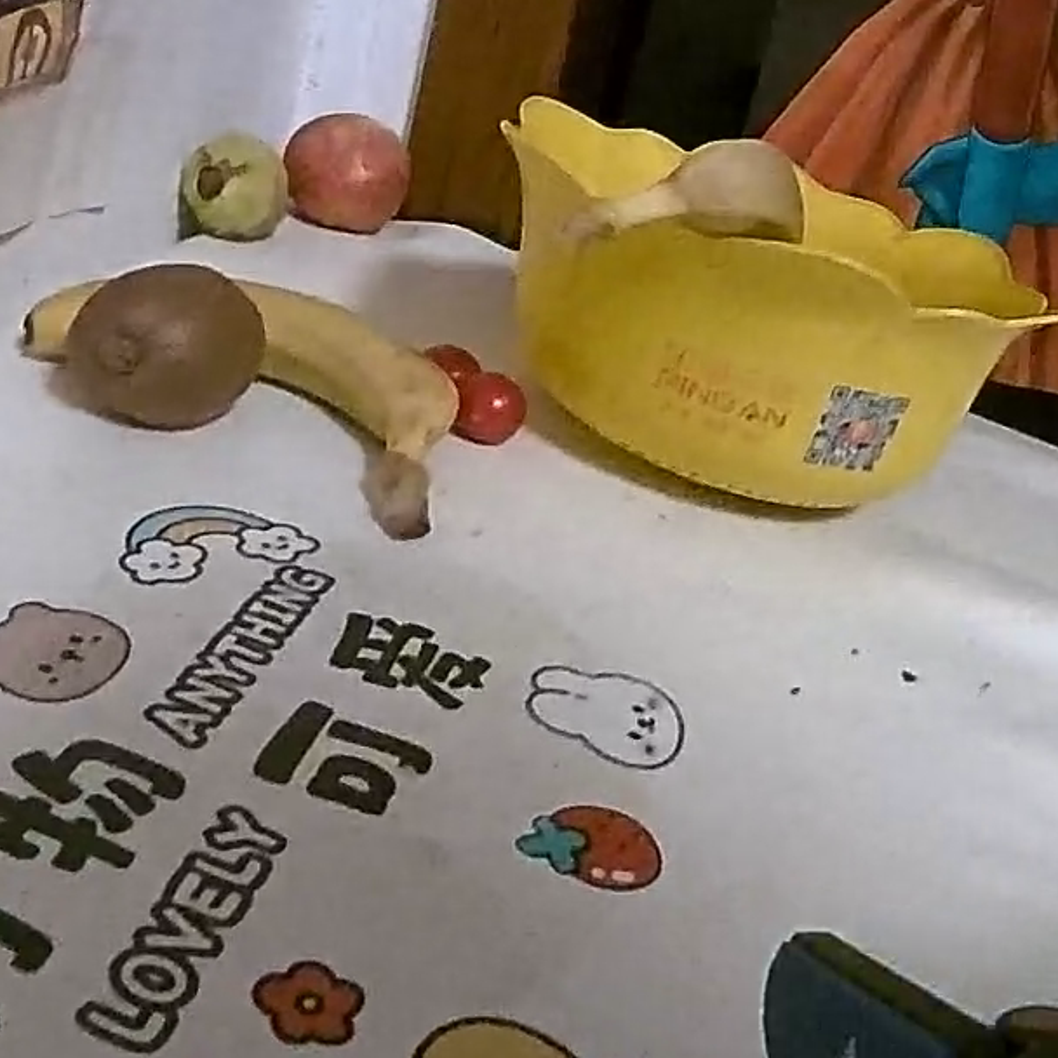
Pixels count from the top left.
Judging by the photo, is the painted girl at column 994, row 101 more to the left or more to the right than the banana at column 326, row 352? -> Right
With the painted girl as the goal, is the required motion of the kiwi to the left or to the right in the image? -> Right
Is the width of the small green fruit at column 230, row 188 too great for fingers that open to 4 inches? -> No
